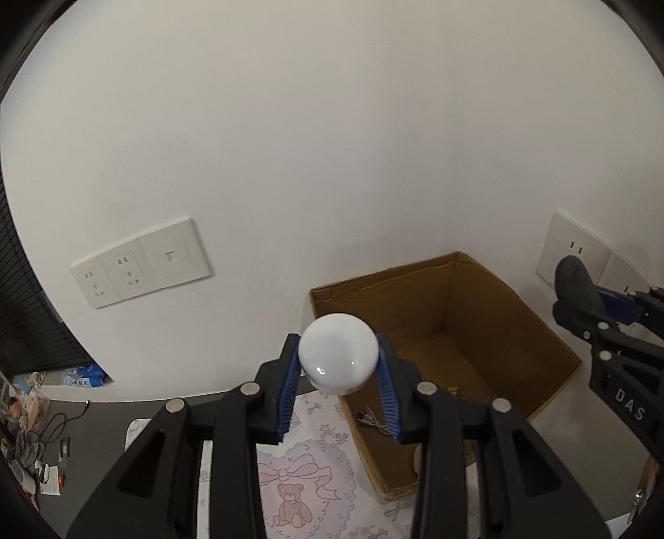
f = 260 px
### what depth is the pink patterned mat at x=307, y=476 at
around 31.7 centimeters

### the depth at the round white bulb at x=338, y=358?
around 9.9 centimeters

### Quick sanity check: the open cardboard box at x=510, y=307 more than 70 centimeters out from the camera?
no

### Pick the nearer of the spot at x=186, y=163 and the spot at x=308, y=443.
the spot at x=186, y=163

